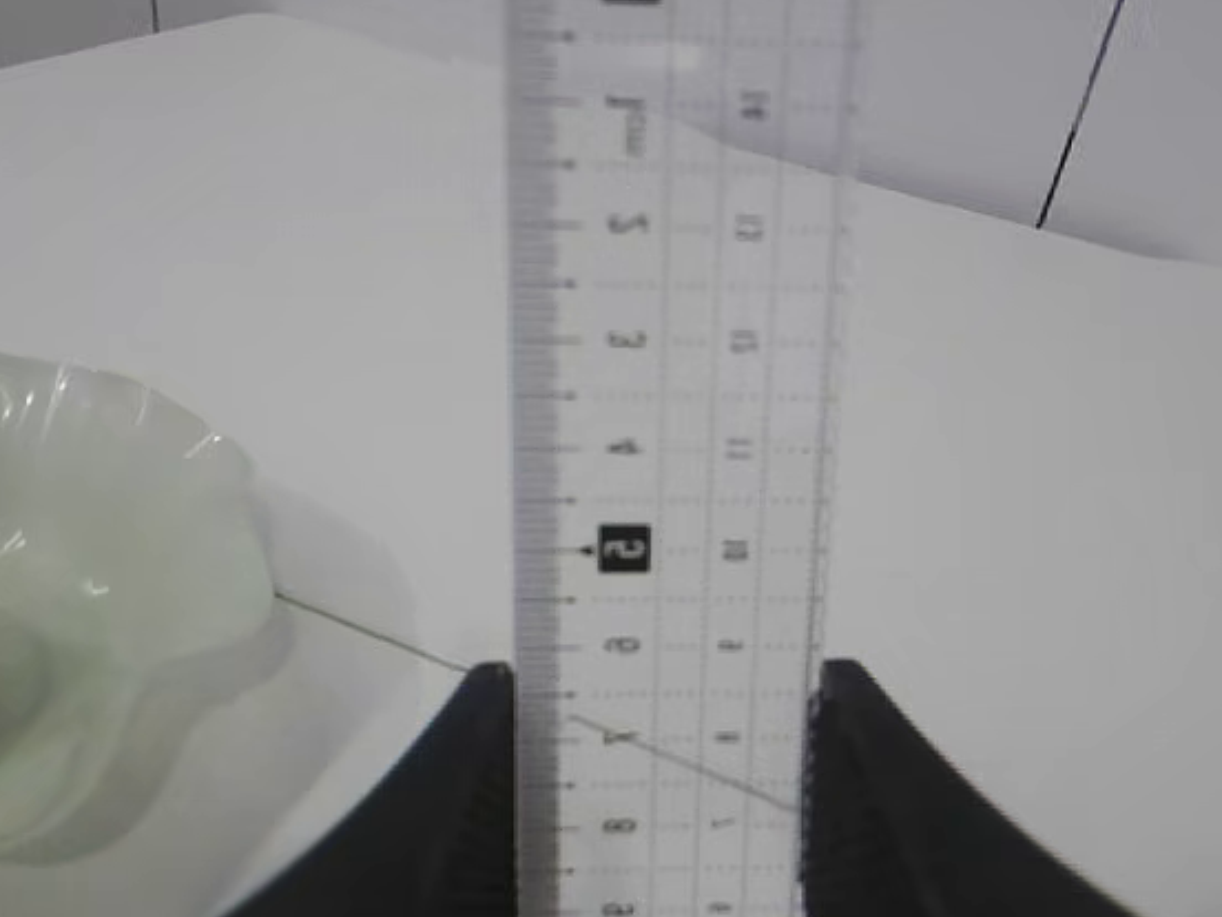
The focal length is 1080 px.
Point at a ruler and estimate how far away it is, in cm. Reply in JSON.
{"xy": [676, 419], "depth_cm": 10.6}
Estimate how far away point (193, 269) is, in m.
0.56
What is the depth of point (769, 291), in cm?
10.5
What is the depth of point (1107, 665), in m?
0.39
